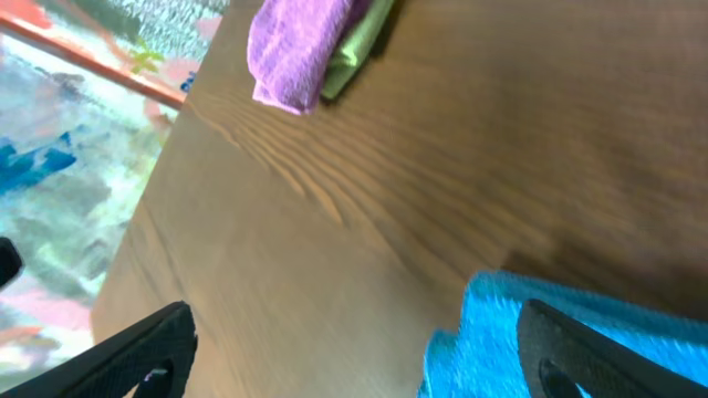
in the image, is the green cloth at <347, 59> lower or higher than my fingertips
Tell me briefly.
In the image, the green cloth at <347, 59> appears higher than the fingertips.
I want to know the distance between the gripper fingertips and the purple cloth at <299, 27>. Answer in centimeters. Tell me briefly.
approx 29.7 centimeters
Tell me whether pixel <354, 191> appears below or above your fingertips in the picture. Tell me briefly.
Pixel <354, 191> appears above the fingertips in the picture.
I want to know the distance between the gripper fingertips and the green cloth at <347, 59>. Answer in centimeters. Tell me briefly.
approx 26.4 centimeters
